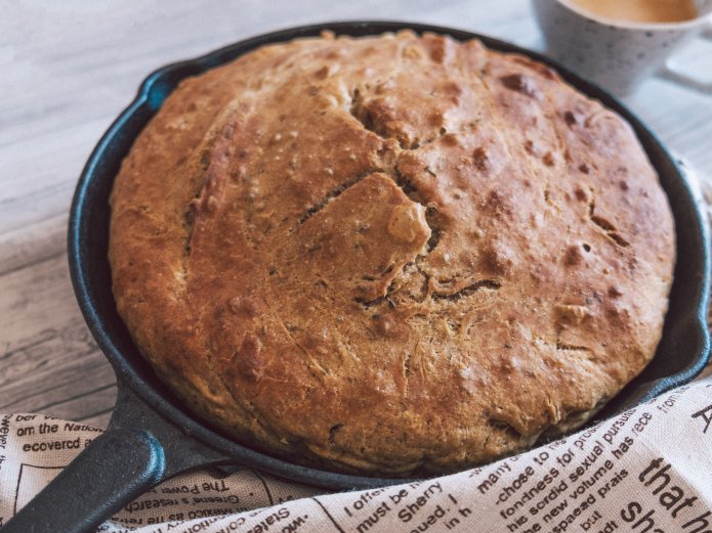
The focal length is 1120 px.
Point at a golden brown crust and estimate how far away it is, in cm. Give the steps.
Location: (388, 249)
Edge pixels: (114, 232), (671, 269)
Span in pixels = sqrt((671 - 114)^2 + (269 - 232)^2) = 558 px
Physical span: about 21.3 cm
Depth = focal length * physical span / span in pixels = 1120 * 21.3 / 558 = 42.8 cm
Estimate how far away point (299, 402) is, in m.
0.400
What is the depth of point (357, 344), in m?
0.408
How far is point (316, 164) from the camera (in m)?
0.432
